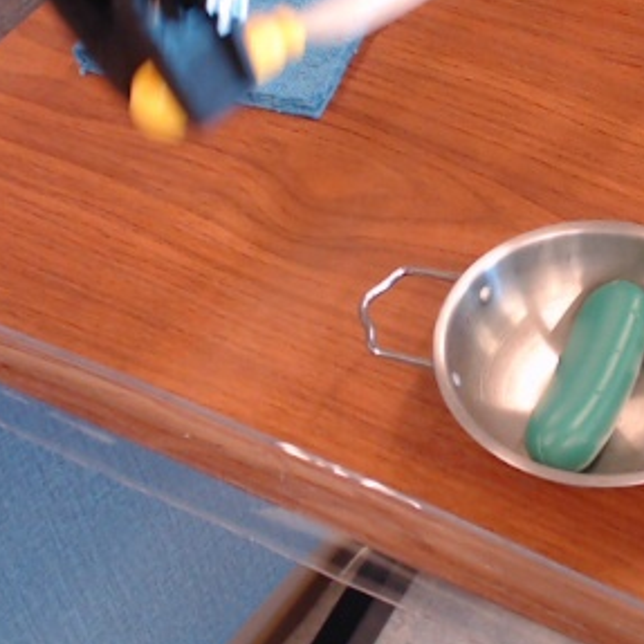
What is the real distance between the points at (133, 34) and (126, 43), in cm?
0.4
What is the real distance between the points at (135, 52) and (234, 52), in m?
0.041
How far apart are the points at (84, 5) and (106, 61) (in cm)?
1.8
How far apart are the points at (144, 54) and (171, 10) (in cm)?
5.5
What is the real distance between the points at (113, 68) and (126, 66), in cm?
0.5
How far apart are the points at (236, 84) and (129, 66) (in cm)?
4.1
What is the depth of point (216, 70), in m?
0.401
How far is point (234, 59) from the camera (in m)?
0.405
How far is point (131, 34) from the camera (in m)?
0.423
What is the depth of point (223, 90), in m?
0.404
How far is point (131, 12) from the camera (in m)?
0.380
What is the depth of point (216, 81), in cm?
40.2
